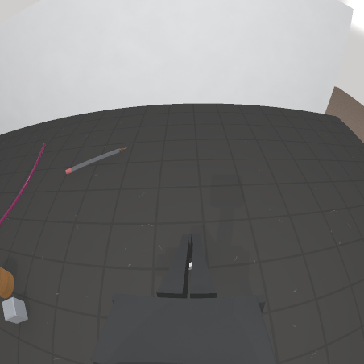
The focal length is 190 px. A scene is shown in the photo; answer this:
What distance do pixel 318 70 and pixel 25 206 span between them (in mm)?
769

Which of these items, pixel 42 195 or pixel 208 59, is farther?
pixel 208 59

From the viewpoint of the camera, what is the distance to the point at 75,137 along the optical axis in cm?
37.4

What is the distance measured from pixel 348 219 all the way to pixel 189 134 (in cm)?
30.3

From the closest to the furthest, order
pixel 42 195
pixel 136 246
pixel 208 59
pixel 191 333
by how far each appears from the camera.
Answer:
1. pixel 191 333
2. pixel 136 246
3. pixel 42 195
4. pixel 208 59

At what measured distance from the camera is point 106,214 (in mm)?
235

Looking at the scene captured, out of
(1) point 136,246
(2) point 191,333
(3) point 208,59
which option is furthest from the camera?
(3) point 208,59

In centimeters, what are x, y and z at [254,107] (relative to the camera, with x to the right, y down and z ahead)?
(17.5, -18.7, 43.3)

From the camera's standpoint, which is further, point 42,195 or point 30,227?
point 42,195

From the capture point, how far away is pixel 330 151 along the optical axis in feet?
1.019

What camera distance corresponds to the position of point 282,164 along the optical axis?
11.20 inches

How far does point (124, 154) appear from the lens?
31.7 cm

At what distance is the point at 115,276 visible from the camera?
0.588 ft

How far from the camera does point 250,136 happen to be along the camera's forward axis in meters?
0.341

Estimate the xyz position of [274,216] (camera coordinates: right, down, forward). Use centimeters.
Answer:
(11.5, 4.3, 21.9)

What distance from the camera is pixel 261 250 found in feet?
0.625

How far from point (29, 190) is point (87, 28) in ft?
1.346

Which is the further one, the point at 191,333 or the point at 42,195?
the point at 42,195

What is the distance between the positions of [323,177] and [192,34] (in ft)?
1.418

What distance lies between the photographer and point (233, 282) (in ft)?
0.556

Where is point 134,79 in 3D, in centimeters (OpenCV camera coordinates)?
(-13.6, -27.5, 46.9)

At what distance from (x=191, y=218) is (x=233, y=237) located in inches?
2.14

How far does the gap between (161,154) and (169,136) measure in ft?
0.180
